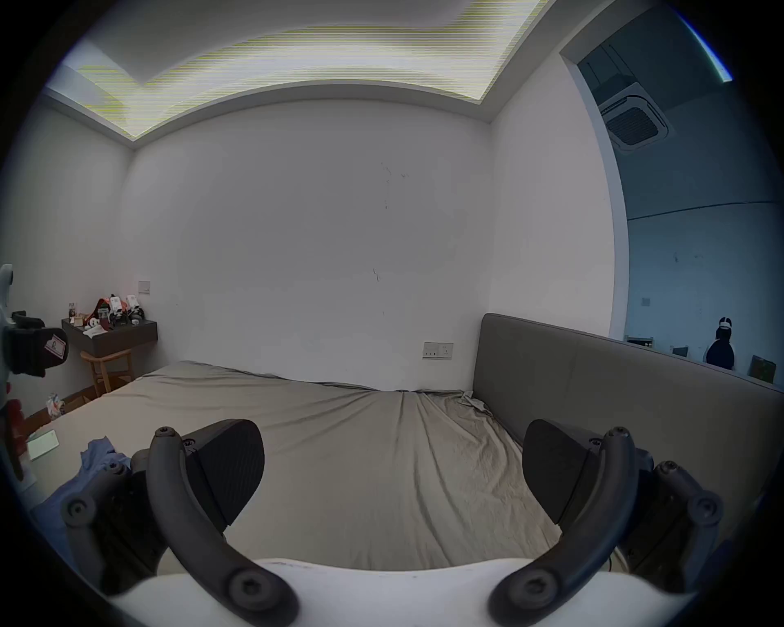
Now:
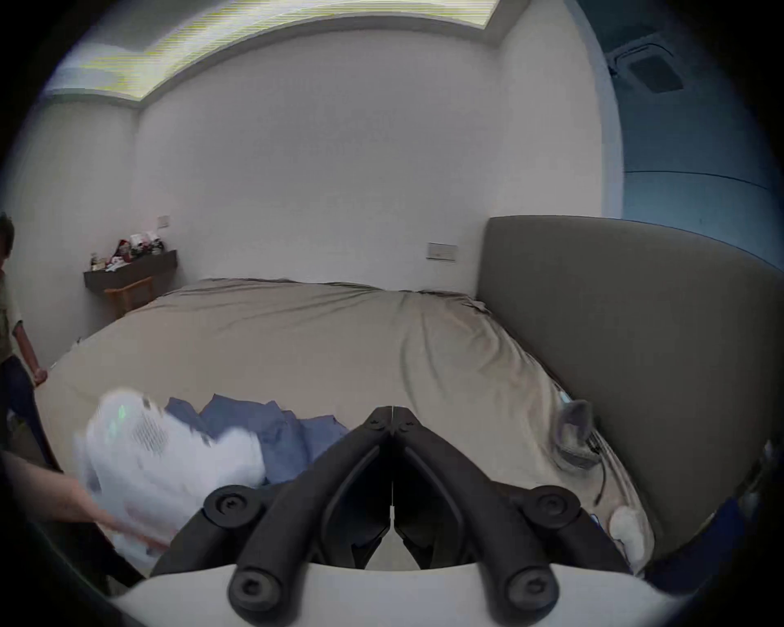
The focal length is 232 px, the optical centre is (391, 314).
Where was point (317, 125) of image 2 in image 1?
[310, 208]
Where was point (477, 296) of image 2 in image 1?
[473, 394]
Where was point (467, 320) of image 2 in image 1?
[470, 427]
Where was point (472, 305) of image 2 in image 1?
[471, 404]
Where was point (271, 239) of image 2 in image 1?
[258, 330]
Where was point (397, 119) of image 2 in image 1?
[394, 208]
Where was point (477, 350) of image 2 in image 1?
[486, 466]
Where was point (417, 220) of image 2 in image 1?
[413, 318]
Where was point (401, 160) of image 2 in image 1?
[397, 254]
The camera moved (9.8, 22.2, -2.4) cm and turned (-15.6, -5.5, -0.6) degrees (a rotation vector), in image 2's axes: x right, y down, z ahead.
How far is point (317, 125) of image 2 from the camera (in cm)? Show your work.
Match in image 1: (310, 208)
Lens distortion: too large to triangulate
Depth by eye ~ 104.1 cm
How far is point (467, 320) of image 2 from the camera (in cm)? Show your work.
Match in image 1: (470, 427)
Lens distortion: too large to triangulate
Depth by eye ~ 102.7 cm
